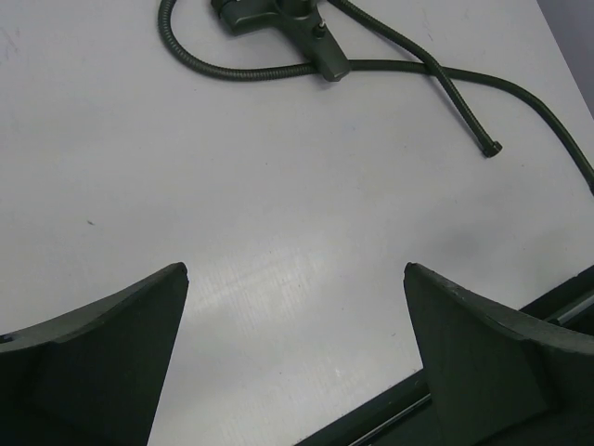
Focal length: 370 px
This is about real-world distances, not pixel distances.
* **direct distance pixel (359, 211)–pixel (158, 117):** 9.8 inches.
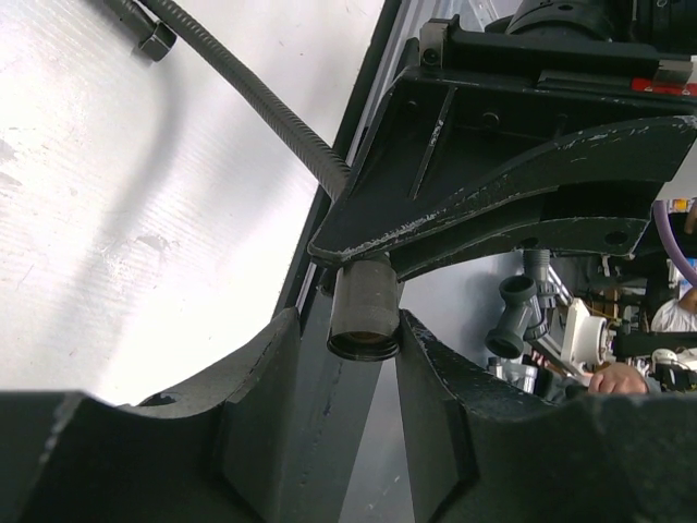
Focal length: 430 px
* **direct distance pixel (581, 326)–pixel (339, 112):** 35.1 inches.
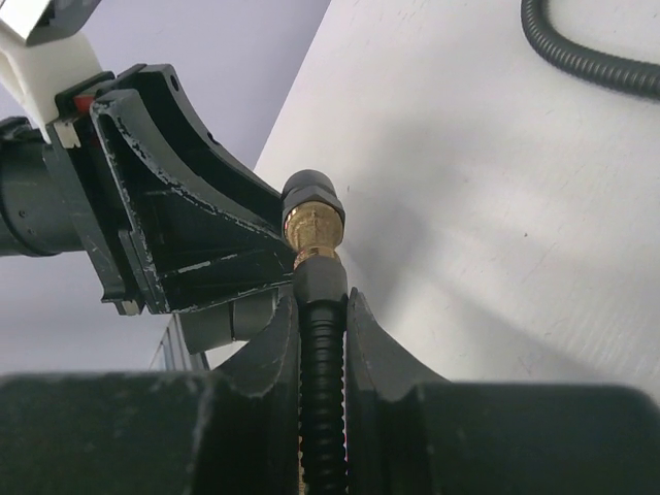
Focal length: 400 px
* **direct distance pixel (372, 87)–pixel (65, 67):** 11.9 inches.
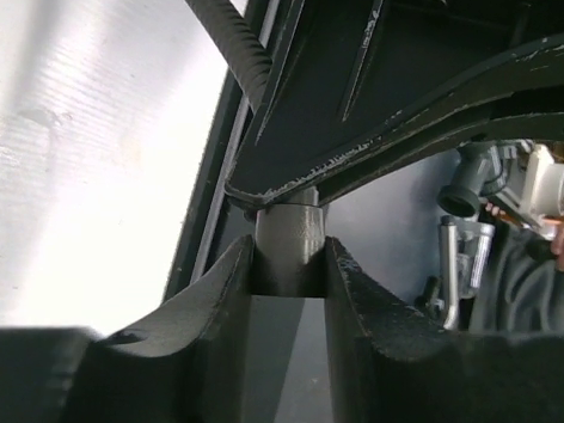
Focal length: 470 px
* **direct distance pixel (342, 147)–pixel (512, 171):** 36.1 inches.
